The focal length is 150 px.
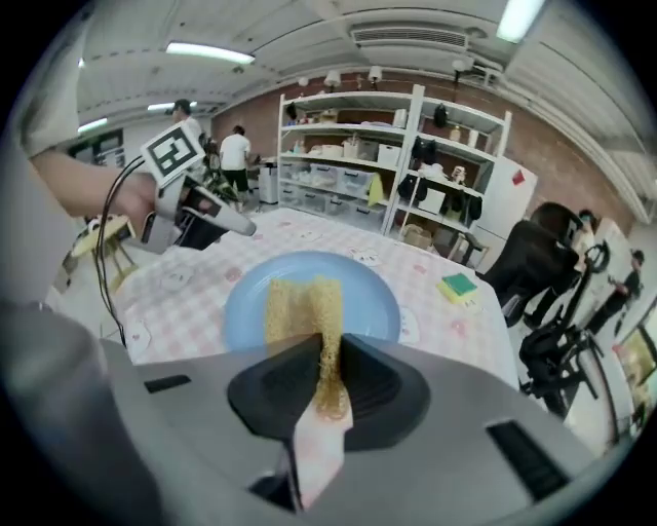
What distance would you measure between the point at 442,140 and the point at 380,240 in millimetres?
1643

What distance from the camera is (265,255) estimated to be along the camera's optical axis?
13.41 inches

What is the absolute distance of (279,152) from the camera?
84.01 inches

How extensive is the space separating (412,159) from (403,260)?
5.620 ft

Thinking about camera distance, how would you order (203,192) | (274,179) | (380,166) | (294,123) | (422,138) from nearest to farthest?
(203,192), (422,138), (380,166), (294,123), (274,179)

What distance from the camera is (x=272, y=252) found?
0.354m

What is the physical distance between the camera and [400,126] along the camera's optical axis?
1313 millimetres

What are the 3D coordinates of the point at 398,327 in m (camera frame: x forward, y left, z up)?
(0.198, -0.090, -0.097)

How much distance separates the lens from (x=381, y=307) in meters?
0.235

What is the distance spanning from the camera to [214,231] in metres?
0.202

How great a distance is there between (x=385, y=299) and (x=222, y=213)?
0.273 meters

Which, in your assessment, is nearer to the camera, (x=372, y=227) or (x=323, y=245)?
(x=323, y=245)

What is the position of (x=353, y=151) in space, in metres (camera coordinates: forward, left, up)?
(1.774, -0.247, 1.399)

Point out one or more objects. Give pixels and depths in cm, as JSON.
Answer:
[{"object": "sponge", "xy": [303, 307], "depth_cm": 11.0}]

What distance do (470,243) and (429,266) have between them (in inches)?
29.94

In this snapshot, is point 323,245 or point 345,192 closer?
point 323,245

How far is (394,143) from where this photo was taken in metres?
1.756

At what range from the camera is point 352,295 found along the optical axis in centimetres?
25.5
